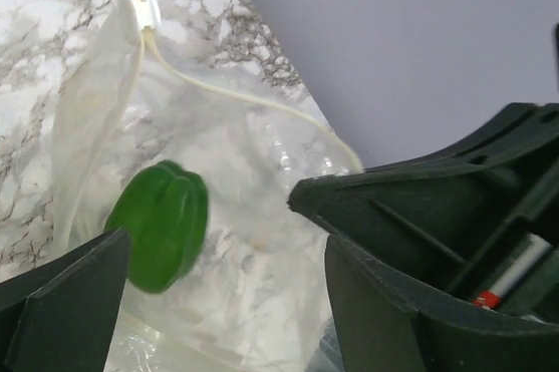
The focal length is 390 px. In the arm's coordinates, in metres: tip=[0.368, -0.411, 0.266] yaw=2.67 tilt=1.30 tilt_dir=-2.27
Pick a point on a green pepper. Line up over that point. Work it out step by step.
Green pepper: at (159, 236)
Where the gripper would land: (51, 295)
Gap right in the picture ≈ 0.033 m
Gap up in the picture ≈ 0.032 m
Picture right, in the arm's axes = (cos(yaw), sin(yaw)) = (cos(2.67), sin(2.67)) = (-0.891, 0.454)
Picture up, in the arm's axes = (-sin(yaw), cos(yaw)) = (-0.454, -0.891)
Move = gap right * picture right + gap up * picture up = 0.033 * (-0.891, 0.454) + 0.032 * (-0.454, -0.891) = (-0.044, -0.014) m
New position = tip + move = (0.368, -0.411) + (-0.044, -0.014) = (0.324, -0.425) m
Length of the move = sqrt((-0.044)^2 + (-0.014)^2) = 0.046 m
Lined up before moving (within 0.02 m)? 0.046 >= 0.02, so no
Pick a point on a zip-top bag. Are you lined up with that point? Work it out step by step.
Zip-top bag: at (248, 282)
Where the gripper would land: (51, 295)
Gap right in the picture ≈ 0.215 m
Gap up in the picture ≈ 0.029 m
Picture right, in the arm's axes = (cos(yaw), sin(yaw)) = (cos(2.67), sin(2.67)) = (-0.891, 0.454)
Picture up, in the arm's axes = (-sin(yaw), cos(yaw)) = (-0.454, -0.891)
Move = gap right * picture right + gap up * picture up = 0.215 * (-0.891, 0.454) + 0.029 * (-0.454, -0.891) = (-0.205, 0.072) m
New position = tip + move = (0.368, -0.411) + (-0.205, 0.072) = (0.163, -0.339) m
Length of the move = sqrt((-0.205)^2 + 0.072^2) = 0.217 m
Lined up (within 0.02 m)? 0.217 >= 0.02, so no
